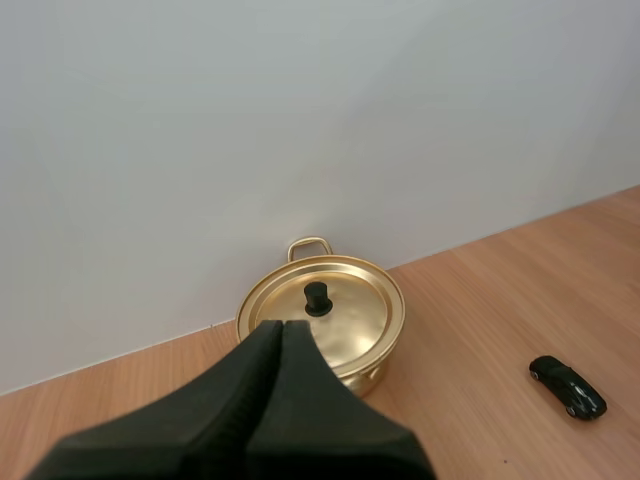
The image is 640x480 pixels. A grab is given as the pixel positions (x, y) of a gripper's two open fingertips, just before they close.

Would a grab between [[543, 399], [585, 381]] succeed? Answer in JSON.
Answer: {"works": true}

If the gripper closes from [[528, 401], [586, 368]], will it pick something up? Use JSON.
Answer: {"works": true}

